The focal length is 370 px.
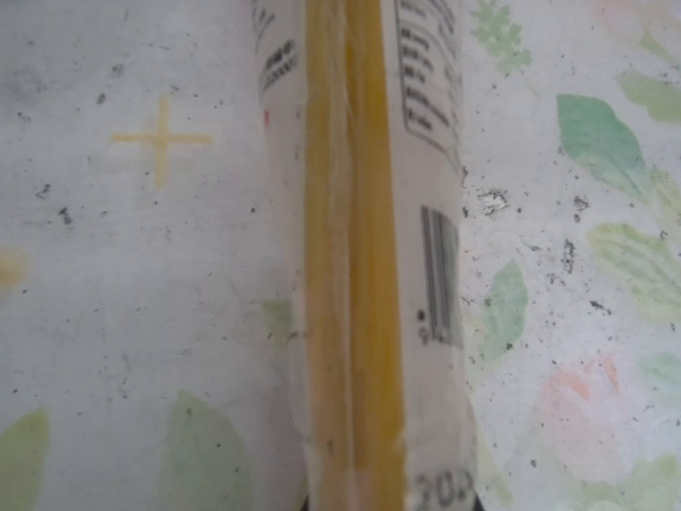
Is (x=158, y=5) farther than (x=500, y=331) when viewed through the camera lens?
Yes

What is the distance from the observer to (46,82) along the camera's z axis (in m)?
0.149

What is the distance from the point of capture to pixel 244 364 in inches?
5.28

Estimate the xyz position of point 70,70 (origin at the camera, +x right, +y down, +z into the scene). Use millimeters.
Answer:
(-95, -62, 150)

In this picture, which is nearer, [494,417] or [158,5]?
[494,417]

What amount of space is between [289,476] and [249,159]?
10.6 cm

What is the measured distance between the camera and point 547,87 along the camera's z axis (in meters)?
0.146

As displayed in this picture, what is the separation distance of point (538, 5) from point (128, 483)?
230mm

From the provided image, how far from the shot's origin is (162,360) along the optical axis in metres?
0.135

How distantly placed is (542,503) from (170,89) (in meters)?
0.197

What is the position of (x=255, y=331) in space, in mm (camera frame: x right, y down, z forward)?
(-29, 25, 136)

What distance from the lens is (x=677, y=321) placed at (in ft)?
0.437

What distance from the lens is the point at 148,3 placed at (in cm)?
15.4

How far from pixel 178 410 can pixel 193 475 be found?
2.0 cm

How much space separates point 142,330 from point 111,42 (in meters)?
0.100

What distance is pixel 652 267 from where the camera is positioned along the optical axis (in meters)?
0.136

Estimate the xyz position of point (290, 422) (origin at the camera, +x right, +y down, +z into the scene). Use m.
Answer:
(-0.016, 0.054, 0.131)

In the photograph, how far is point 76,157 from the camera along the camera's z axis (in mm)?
145

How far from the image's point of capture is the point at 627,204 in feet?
0.459

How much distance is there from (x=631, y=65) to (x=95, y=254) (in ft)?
0.739
